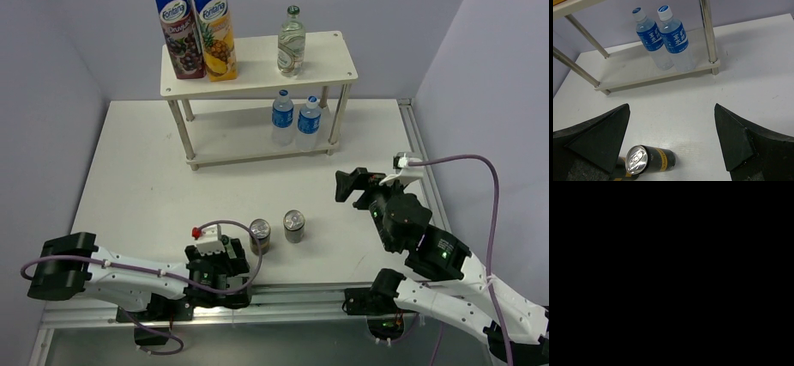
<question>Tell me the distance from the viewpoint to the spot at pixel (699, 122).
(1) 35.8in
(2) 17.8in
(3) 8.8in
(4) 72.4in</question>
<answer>2</answer>
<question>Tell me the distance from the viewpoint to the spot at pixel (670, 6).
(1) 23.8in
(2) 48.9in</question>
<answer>1</answer>
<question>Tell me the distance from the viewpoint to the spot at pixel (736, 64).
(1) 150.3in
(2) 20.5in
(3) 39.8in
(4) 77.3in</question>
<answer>2</answer>
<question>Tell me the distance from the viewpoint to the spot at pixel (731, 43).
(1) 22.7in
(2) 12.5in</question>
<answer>1</answer>
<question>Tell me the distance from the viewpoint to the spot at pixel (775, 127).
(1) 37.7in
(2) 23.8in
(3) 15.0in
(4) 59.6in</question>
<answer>3</answer>
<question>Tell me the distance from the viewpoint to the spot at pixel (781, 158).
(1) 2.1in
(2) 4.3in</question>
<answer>1</answer>
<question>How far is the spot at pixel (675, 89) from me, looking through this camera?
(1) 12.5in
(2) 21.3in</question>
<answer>2</answer>
